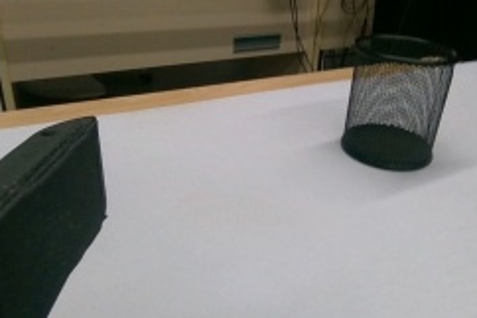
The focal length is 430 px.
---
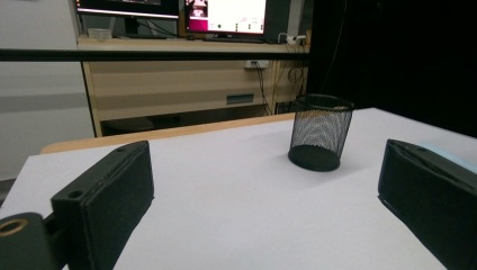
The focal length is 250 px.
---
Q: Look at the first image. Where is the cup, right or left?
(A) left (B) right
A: (B) right
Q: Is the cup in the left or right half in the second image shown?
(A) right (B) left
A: (A) right
